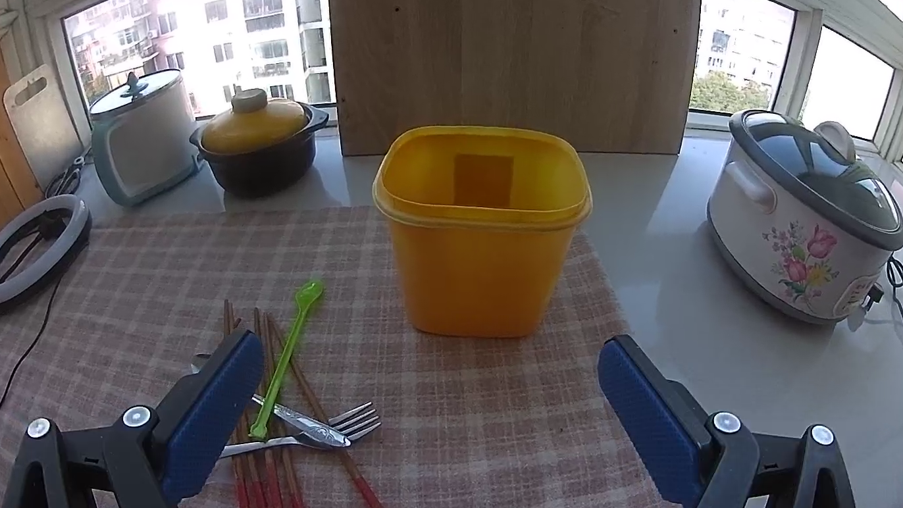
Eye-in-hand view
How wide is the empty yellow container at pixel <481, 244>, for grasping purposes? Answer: 118 mm
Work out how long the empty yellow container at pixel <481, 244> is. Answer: 171 mm
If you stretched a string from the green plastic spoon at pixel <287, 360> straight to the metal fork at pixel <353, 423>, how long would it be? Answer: 76 mm
